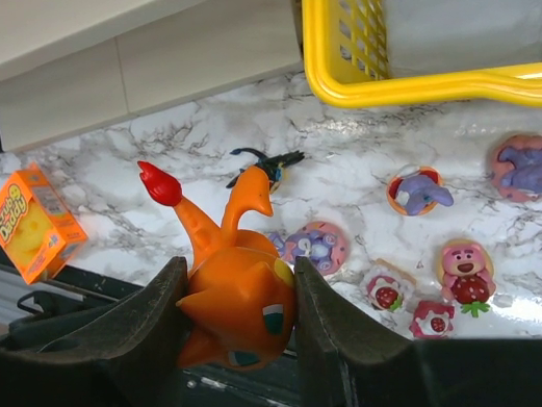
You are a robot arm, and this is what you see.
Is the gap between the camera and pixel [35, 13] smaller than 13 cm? No
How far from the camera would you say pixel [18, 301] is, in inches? It's about 25.3 in away.
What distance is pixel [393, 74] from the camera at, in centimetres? It's 33.9 cm away.
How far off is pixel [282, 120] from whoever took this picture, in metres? Its depth is about 0.481 m.
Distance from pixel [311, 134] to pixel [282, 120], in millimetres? It comes to 39 mm.
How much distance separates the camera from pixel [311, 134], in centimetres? Somewhere near 47.1 cm.
